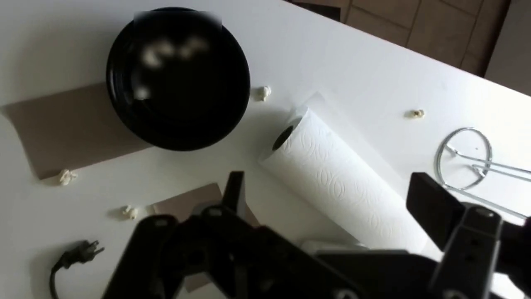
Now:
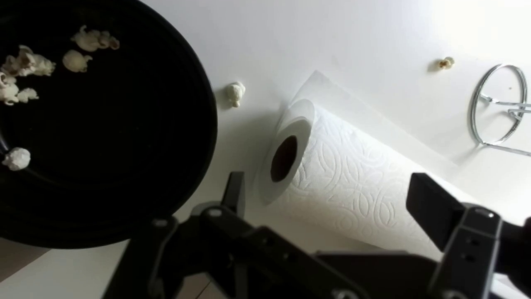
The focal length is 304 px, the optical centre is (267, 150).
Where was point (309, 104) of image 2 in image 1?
[306, 108]
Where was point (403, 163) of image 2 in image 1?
[359, 163]
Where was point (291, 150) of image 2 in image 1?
[288, 132]
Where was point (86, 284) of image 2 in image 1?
[147, 179]
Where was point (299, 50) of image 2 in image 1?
[312, 77]
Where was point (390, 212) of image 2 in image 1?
[342, 189]
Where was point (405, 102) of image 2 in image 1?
[382, 133]
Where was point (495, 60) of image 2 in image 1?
[465, 123]
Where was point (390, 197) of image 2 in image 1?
[343, 179]
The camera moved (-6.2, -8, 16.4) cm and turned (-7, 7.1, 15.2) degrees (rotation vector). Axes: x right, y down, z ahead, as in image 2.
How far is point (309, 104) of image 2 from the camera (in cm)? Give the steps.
Same point in image 1: (306, 108)
Lens distortion: small
Corrected for the turn = (306, 108) rotated by (7, -7.1, -15.2) degrees = (251, 66)
Shift in x = 251 − 309 = -58 px
Pixels from centre = 251 − 267 = -16 px
Depth = (focal length × move right − pixels from centre × move ahead) / shift = (304 × (-6.2) − (-16) × 16.4) / (-58) = (-1884.8 − (-262.4)) / (-58) = -1622.4 / (-58) = 28.0 cm
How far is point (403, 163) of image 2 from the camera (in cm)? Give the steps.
Same point in image 1: (359, 163)
Lens distortion: small
Corrected for the turn = (359, 163) rotated by (7, -7.1, -15.2) degrees = (315, 107)
Shift in x = 315 − 403 = -88 px
Pixels from centre = 315 − 267 = 48 px
Depth = (focal length × move right − pixels from centre × move ahead) / shift = (304 × (-6.2) − 48 × 16.4) / (-88) = (-1884.8 − 787.2) / (-88) = -2672 / (-88) = 30.4 cm
